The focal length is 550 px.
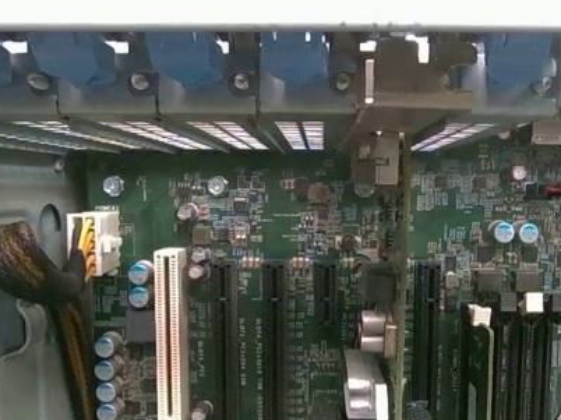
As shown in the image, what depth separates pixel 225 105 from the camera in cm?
11.5

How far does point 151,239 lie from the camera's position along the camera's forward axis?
0.227 m

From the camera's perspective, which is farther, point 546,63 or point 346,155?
point 346,155

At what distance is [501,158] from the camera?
21.4cm

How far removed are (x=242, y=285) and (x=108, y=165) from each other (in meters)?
0.071

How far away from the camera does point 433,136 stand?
0.144m

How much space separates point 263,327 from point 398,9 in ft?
0.562

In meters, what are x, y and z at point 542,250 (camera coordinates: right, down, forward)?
(0.107, 0.016, 0.214)

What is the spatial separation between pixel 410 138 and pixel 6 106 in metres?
0.104

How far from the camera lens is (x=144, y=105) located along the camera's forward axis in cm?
11.6

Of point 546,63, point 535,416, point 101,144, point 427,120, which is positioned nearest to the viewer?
point 546,63

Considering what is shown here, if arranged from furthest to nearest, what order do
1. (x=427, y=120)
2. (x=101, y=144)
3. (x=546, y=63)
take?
(x=101, y=144) > (x=427, y=120) > (x=546, y=63)

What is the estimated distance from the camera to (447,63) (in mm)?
109

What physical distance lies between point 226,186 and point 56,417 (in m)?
0.110

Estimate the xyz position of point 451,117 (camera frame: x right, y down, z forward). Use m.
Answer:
(0.038, -0.020, 0.119)

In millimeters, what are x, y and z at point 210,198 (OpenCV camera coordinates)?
(-28, -4, 225)

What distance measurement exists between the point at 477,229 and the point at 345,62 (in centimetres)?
13.0

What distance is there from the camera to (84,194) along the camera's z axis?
0.752 ft

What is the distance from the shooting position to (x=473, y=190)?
216 millimetres

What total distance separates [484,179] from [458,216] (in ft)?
0.061

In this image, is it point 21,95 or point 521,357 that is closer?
point 21,95

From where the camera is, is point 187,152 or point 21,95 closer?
point 21,95

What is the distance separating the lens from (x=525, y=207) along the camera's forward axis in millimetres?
214
